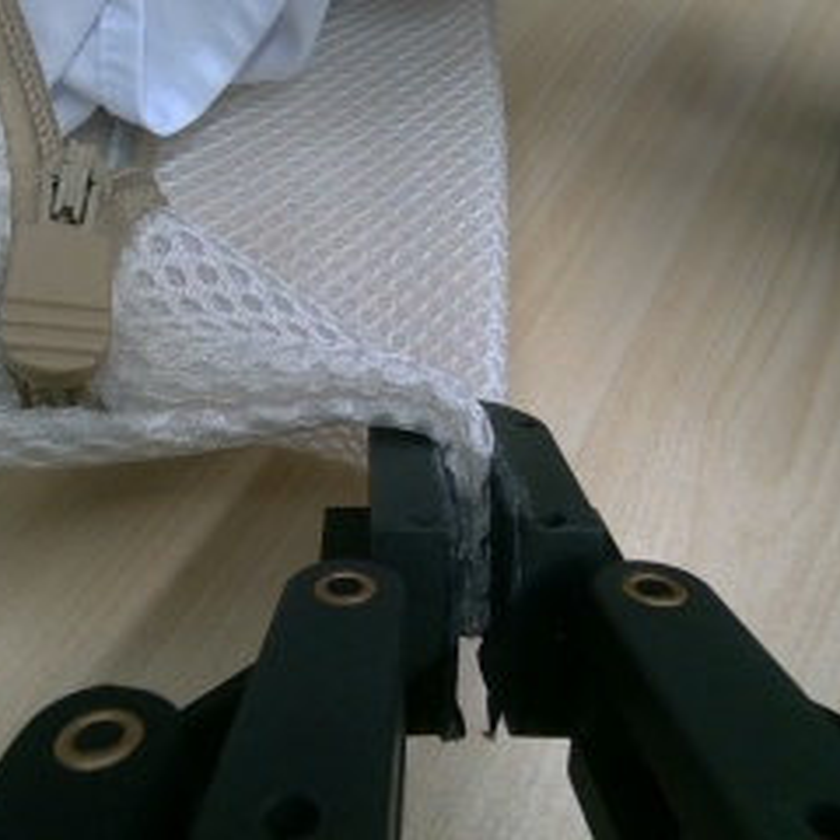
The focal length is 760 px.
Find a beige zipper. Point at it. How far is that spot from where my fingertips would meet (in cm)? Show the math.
Where the fingertips would meet: pixel (450, 471), depth ≈ 11.4 cm
Beige zipper: pixel (78, 201), depth ≈ 9.9 cm
Forward = object depth − fingertip depth = 9.9 − 11.4 = -1.5 cm
Right of the fingertips ≈ -5.0 cm
Down from the fingertips ≈ -3.6 cm
Total distance = √(forward² + right² + down²) = √((-1.5)² + (-5.0)² + (-3.6)²) = 6.3 cm
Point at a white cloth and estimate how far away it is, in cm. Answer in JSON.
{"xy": [141, 57], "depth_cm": 12.8}
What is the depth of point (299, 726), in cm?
5.4
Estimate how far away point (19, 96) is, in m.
0.10
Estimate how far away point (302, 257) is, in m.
0.14
